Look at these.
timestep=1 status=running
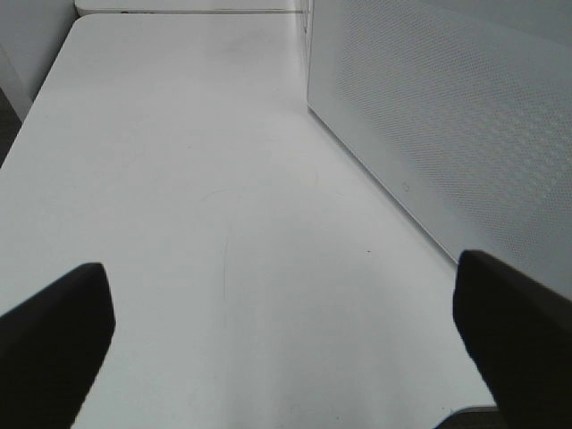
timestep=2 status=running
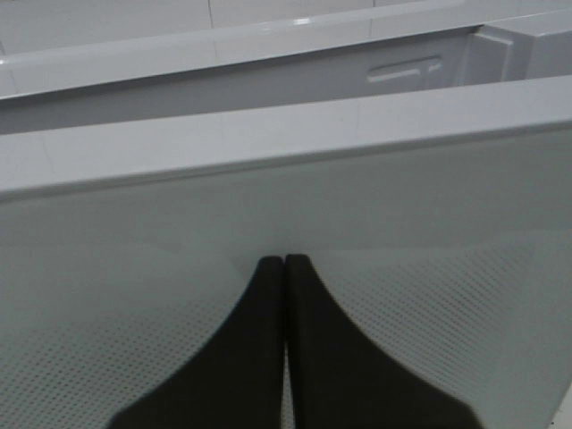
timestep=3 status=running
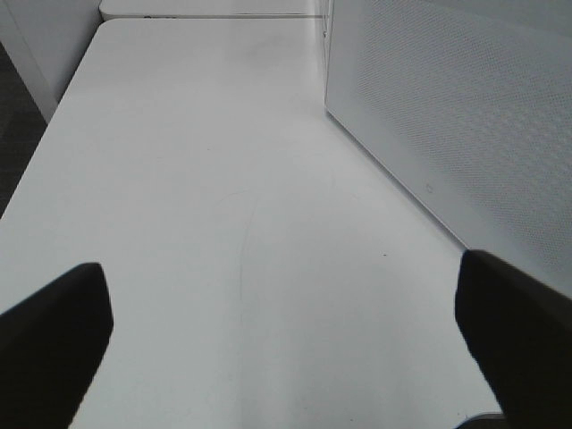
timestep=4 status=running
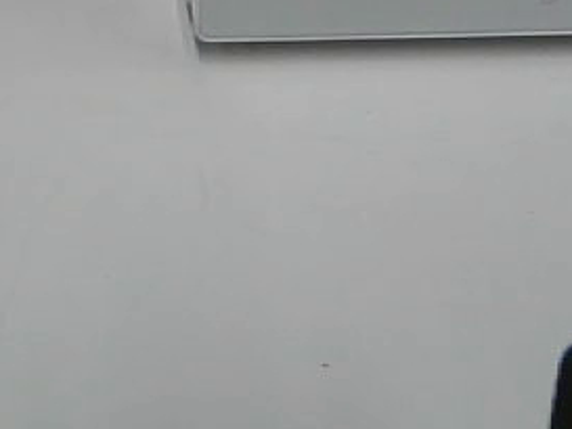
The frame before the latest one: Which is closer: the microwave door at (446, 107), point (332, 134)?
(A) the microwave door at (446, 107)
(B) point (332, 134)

(A)

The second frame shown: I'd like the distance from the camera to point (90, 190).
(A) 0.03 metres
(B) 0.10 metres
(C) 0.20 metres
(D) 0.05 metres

(B)

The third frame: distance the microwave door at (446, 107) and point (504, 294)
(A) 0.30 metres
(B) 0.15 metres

(A)

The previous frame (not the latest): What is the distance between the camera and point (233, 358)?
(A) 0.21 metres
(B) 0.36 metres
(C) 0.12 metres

(B)

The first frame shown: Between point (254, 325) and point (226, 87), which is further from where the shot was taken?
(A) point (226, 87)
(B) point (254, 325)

(A)

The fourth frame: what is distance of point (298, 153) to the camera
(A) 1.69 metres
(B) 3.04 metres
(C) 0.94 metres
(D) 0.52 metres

(D)

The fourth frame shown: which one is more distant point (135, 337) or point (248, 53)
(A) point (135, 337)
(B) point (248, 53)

(B)

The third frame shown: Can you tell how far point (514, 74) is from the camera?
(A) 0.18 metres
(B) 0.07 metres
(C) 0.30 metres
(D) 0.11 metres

(C)

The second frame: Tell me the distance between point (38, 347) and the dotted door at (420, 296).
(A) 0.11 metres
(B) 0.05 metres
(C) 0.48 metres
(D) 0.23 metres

(A)

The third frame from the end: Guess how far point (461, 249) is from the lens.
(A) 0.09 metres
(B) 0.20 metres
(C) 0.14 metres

(C)

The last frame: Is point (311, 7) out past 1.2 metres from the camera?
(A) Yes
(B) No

(B)

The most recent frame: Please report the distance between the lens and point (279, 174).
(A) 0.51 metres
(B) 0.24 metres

(A)

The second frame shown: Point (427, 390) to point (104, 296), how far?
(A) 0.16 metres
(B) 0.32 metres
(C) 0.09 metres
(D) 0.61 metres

(C)

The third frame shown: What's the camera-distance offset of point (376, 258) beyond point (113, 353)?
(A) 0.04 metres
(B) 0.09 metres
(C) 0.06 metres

(C)

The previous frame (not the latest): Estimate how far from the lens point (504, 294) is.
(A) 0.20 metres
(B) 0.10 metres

(B)

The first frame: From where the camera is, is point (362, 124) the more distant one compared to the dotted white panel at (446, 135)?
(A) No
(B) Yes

(B)

